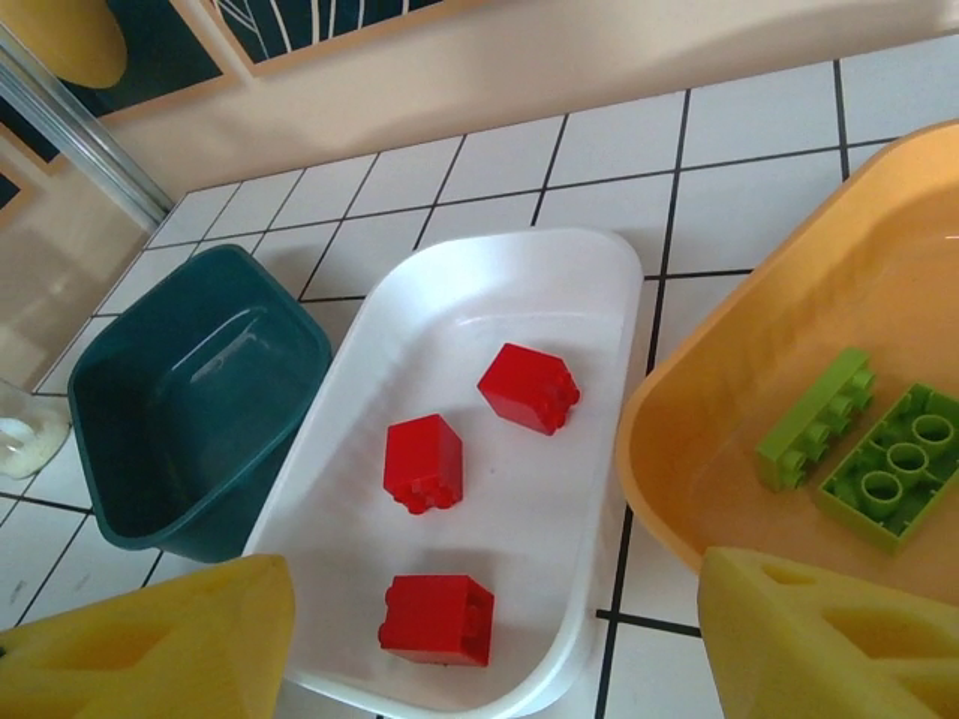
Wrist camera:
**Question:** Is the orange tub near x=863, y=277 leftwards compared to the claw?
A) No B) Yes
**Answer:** A)

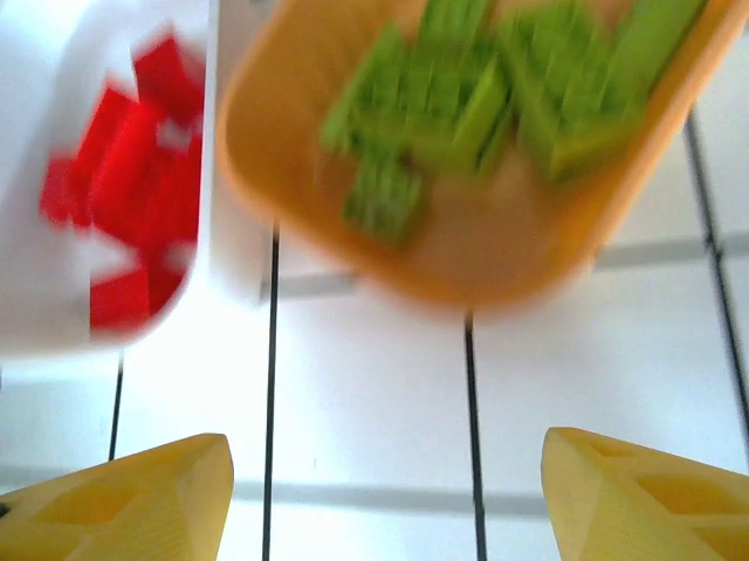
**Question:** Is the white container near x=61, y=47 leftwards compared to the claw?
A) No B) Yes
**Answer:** B)

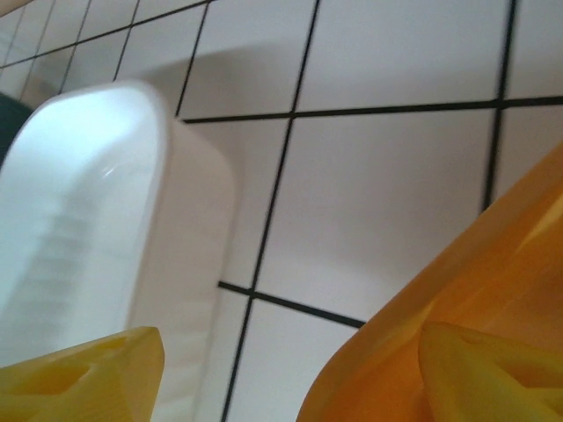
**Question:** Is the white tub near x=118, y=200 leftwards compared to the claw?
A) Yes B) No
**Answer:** A)

